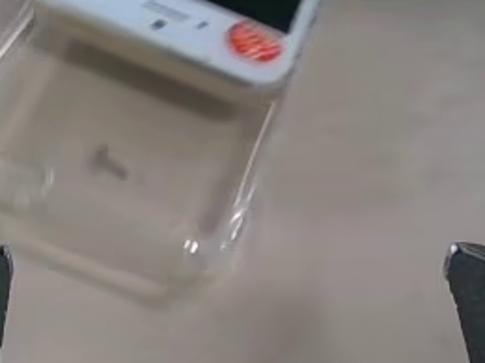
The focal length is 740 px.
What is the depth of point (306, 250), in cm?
14.0
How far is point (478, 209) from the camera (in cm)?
15.4
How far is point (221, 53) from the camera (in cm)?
13.9
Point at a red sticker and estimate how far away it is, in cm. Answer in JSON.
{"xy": [252, 43], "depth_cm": 14.2}
